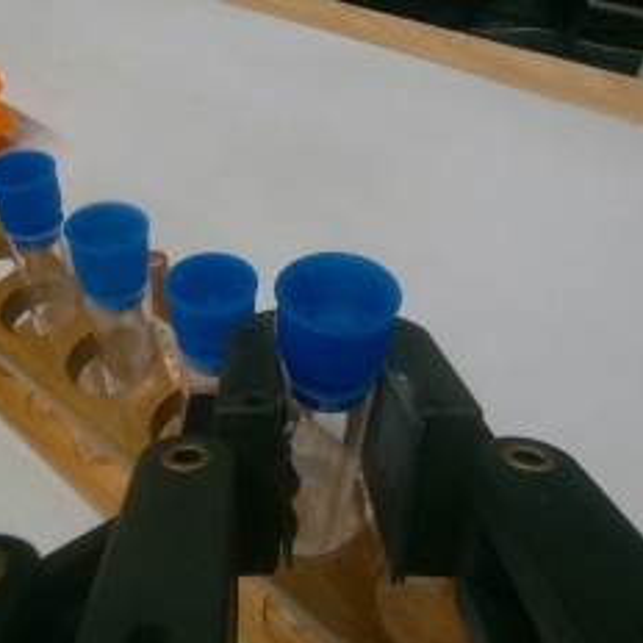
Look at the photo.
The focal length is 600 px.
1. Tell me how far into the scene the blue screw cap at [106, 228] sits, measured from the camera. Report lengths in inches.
4.8in
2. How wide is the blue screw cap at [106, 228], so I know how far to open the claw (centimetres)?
1.4cm
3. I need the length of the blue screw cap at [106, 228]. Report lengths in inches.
0.8in
